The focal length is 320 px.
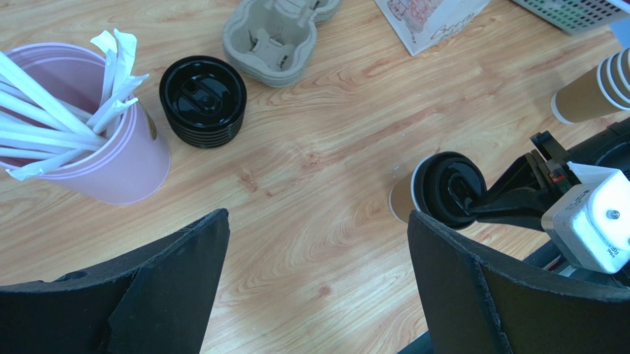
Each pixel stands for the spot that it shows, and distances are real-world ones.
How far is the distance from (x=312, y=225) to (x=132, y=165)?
0.716ft

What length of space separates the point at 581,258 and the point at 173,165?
40.4 cm

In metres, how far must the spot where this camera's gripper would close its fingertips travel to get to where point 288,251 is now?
0.269

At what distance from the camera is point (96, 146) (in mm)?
288

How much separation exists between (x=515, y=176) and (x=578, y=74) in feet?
1.453

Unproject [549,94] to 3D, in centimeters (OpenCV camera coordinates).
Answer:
(40.9, -15.3, 56.3)

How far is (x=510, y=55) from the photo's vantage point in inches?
22.12

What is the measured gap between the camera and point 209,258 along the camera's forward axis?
0.403ft

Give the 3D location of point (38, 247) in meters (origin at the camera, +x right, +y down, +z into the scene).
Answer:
(-0.308, 0.073, 0.346)

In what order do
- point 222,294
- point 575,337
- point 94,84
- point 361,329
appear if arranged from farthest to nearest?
point 361,329
point 222,294
point 94,84
point 575,337

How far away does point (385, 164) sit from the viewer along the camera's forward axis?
46.2 centimetres

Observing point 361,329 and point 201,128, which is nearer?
point 201,128

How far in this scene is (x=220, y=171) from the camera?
1.337ft

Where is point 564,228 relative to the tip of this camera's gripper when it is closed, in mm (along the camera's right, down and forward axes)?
(152, 11, 46)

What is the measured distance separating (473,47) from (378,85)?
204 millimetres

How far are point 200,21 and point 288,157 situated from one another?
22.8 centimetres

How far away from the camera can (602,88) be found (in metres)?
0.467

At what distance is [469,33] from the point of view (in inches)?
21.70

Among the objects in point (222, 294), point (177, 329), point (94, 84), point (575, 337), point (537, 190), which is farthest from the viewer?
point (222, 294)

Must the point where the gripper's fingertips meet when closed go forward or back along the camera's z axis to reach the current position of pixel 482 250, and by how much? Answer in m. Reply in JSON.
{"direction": "back", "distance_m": 0.053}

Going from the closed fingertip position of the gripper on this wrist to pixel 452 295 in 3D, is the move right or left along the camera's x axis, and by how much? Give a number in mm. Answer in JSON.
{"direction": "right", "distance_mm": 42}

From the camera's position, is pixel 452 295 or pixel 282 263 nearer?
pixel 452 295

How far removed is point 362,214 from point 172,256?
14.24 inches

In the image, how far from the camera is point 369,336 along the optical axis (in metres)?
0.406

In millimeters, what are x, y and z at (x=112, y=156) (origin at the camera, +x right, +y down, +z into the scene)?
(-167, -19, 256)

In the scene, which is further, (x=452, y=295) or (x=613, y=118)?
(x=613, y=118)

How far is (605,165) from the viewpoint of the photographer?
9.42 inches
